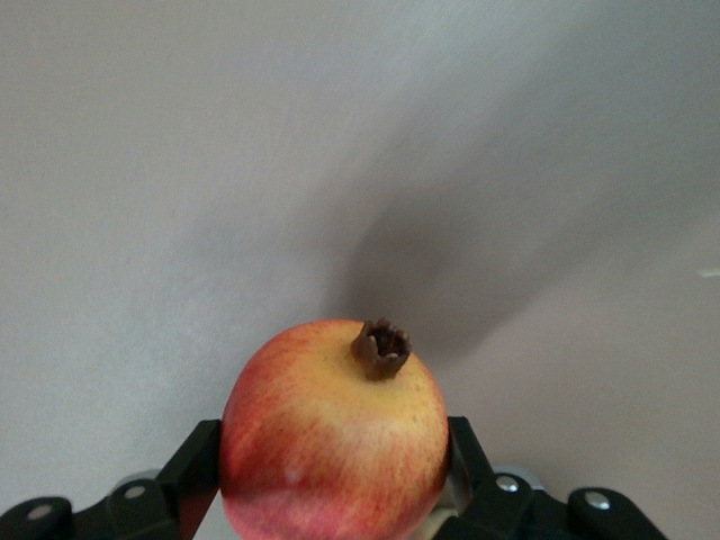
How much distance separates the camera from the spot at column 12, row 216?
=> 210 mm
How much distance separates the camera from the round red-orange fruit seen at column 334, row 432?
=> 124 mm
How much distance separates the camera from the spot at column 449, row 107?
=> 182 mm
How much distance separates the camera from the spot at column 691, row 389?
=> 212 mm
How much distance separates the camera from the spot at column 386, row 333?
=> 140 mm
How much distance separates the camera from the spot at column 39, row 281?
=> 218 mm
